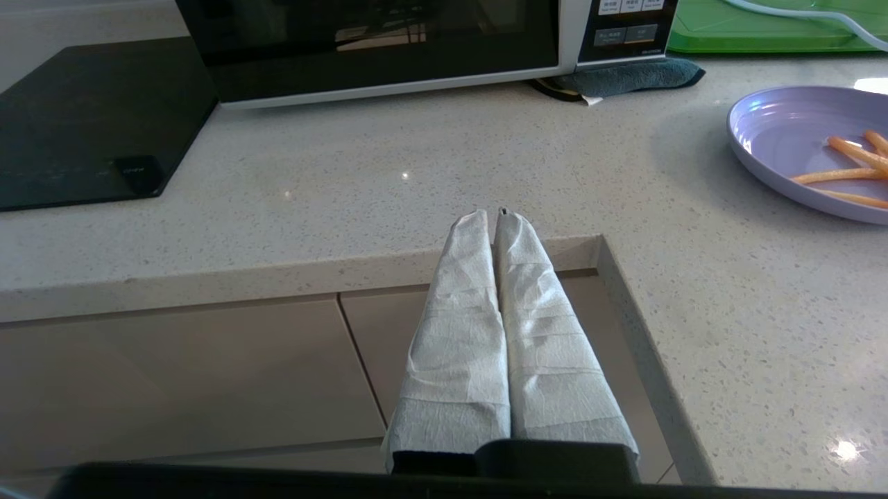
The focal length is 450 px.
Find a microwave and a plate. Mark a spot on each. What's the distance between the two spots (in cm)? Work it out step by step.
Microwave: pixel (291, 50), depth ≈ 43.9 cm
Plate: pixel (784, 118), depth ≈ 41.7 cm
Gap in the image plane ≈ 47.7 cm
Depth gap = 43.9 - 41.7 = 2.2 cm
Total distance = sqrt(gap in the image plane^2 + depth gap^2) = sqrt(47.7^2 + 2.2^2) = 47.8 cm
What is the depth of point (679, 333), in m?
0.273
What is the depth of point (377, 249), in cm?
34.2
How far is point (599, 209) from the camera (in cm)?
35.6
